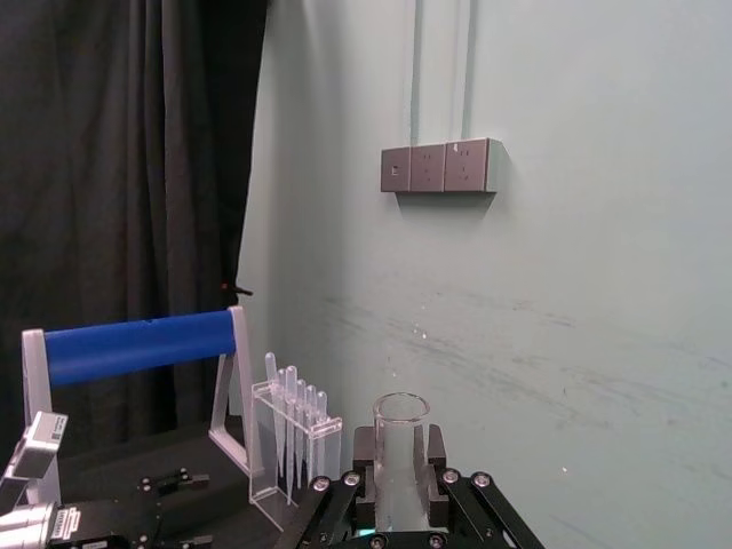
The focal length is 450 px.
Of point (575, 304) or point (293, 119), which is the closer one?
point (575, 304)

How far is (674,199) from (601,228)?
0.322 feet

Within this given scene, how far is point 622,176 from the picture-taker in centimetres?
62.8

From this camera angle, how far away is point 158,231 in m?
1.05

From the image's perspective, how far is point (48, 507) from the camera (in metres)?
0.45

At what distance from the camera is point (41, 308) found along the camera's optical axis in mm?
1121

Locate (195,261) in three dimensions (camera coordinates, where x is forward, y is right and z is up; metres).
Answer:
(0.987, -0.385, 0.045)

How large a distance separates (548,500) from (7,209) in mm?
1310

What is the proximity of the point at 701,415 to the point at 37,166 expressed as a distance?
1.40 m

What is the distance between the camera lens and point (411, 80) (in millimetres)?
914

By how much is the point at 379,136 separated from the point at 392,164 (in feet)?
0.41

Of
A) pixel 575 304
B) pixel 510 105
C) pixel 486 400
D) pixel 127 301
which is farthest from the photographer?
pixel 127 301

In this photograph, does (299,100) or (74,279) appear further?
(299,100)

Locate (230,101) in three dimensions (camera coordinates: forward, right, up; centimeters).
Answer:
(114.5, -35.7, 46.2)

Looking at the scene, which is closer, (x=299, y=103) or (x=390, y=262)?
(x=390, y=262)

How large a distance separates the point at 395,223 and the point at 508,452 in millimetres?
510

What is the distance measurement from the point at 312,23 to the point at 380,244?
2.097 feet

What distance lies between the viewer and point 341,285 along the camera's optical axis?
115.9 centimetres

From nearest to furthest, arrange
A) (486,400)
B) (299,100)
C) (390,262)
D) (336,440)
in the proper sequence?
(336,440) < (486,400) < (390,262) < (299,100)

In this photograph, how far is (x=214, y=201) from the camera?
102.2 cm

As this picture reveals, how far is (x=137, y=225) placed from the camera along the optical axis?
3.518ft

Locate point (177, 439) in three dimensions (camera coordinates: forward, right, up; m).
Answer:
(0.853, -0.366, -0.301)

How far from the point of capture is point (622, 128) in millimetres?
623
